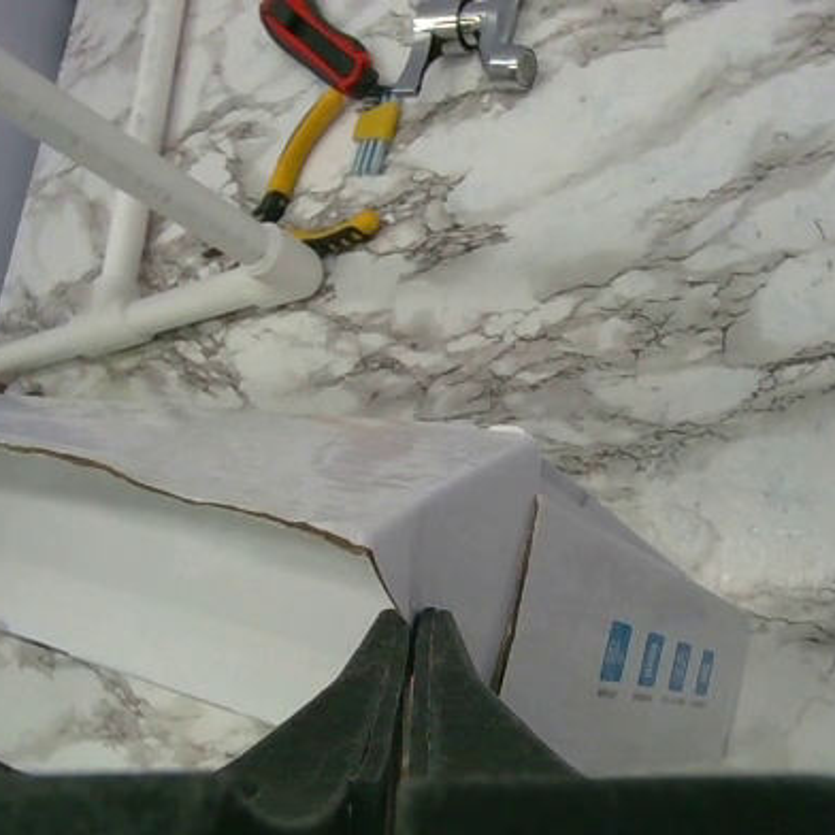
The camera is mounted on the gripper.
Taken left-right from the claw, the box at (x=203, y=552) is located 5.8 centimeters left.
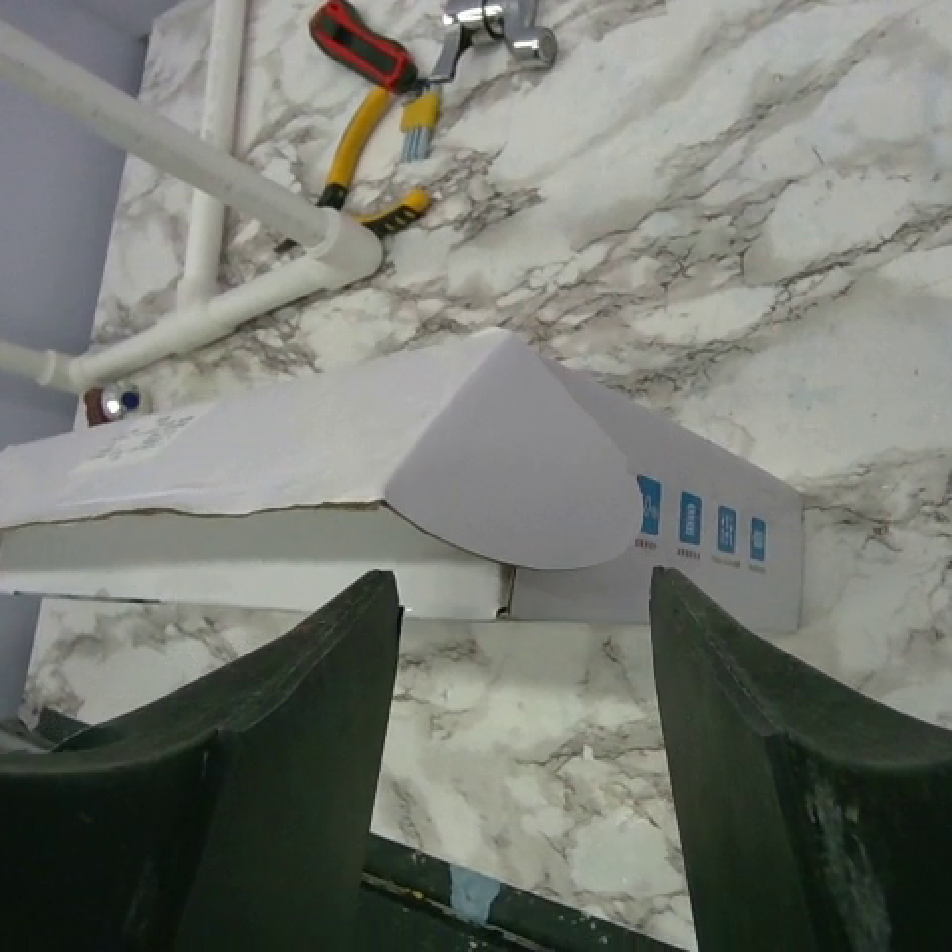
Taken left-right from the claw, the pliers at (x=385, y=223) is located 10.3 centimeters left.
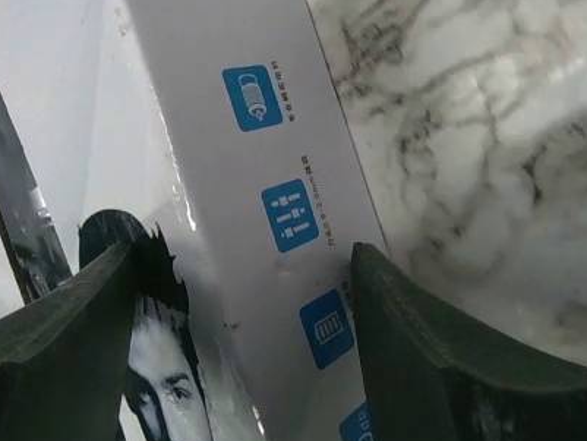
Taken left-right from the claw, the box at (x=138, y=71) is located 2.3 centimeters left.
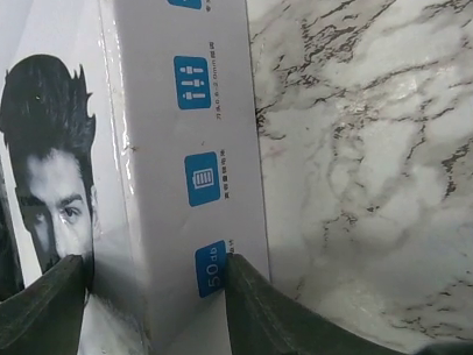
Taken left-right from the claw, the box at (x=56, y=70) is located 2.9 centimeters left.
